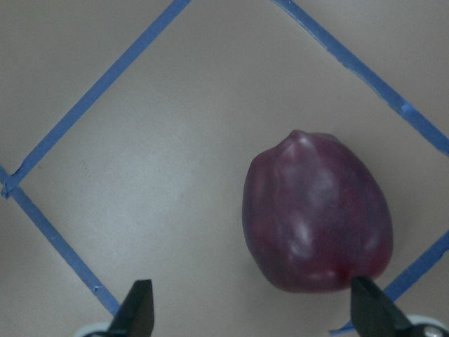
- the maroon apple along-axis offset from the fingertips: 1.5 centimetres.
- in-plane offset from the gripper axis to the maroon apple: Right 3.6 centimetres, up 2.8 centimetres.
